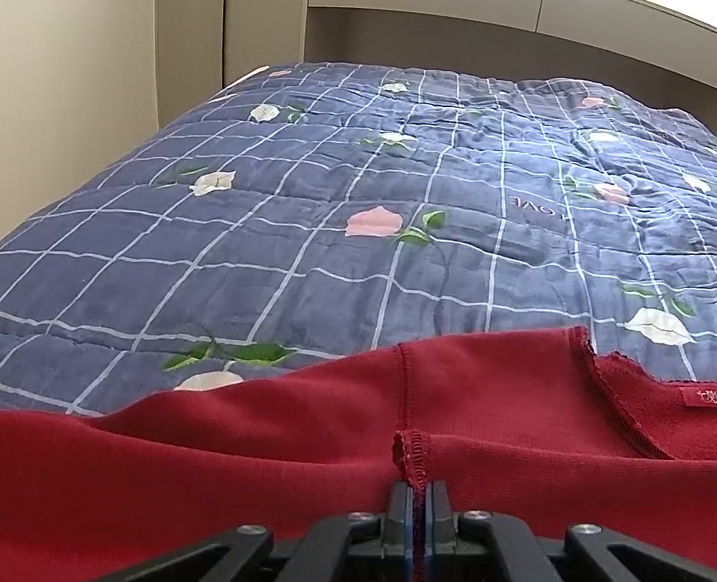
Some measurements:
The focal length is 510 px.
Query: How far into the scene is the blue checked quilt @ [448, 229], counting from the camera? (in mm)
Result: 387mm.
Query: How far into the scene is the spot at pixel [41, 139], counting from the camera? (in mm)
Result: 1139mm.
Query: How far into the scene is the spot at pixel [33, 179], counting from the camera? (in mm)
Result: 1140mm.
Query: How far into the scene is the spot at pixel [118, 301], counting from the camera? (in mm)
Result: 293mm.
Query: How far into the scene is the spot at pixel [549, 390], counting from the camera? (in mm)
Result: 235mm.
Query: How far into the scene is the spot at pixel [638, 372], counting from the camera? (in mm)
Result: 252mm.
